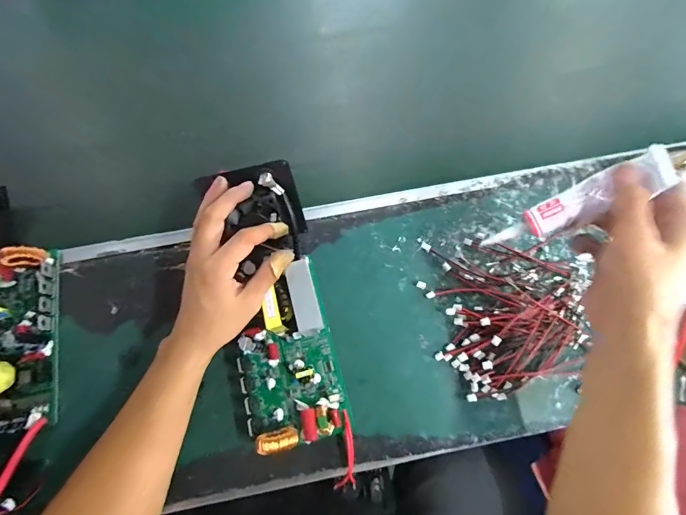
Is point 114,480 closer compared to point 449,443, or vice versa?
point 114,480

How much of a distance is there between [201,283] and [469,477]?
1.560 feet

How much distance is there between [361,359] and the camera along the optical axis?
1.310 ft

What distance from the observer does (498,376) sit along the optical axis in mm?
376

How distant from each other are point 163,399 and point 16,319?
0.729 ft

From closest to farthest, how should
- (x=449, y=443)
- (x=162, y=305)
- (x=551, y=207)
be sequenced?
(x=551, y=207)
(x=449, y=443)
(x=162, y=305)

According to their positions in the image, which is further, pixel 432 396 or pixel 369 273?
pixel 369 273

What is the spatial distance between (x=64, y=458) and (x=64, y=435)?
0.073ft

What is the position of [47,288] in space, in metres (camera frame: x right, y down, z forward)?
(-0.327, 0.034, 0.404)

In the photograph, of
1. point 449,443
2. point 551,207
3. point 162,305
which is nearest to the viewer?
point 551,207

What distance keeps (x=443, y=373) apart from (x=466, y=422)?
0.169 feet

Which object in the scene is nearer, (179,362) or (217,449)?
(179,362)

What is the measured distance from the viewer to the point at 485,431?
37.1 centimetres

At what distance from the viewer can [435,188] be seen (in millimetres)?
462

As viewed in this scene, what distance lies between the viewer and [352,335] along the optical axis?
1.339 feet

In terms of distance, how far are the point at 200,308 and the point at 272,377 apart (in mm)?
111

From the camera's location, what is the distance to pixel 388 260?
0.421 metres

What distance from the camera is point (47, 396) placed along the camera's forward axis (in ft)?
1.264

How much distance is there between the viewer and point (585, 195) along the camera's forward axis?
0.931 feet

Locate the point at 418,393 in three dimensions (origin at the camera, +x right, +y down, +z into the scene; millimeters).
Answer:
(79, 143, 385)

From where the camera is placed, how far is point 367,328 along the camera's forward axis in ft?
1.344

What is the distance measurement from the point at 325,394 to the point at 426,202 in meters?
0.251

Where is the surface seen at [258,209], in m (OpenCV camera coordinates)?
(-0.087, -0.049, 0.377)
